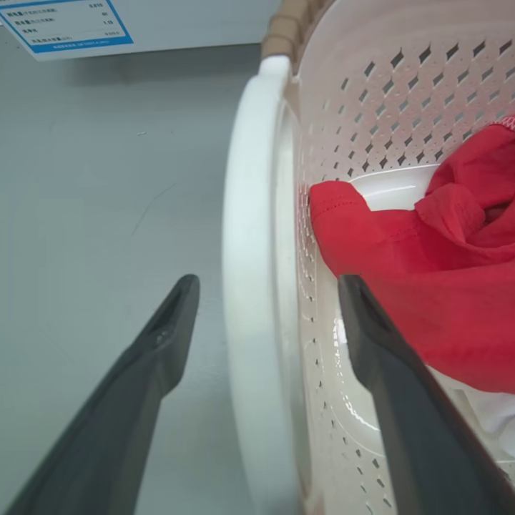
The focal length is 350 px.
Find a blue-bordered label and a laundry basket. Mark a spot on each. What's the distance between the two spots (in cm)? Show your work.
Blue-bordered label: at (59, 26), depth ≈ 21.1 cm
Laundry basket: at (390, 74), depth ≈ 15.2 cm
Gap across the image ≈ 19.8 cm
Depth gap = 21.1 - 15.2 = 5.9 cm
Distance = √(gap across the image² + depth gap²) = √(19.8² + 5.9²) = 20.7 cm
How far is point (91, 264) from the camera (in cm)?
24.9
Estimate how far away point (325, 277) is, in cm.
19.6
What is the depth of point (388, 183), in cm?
21.7
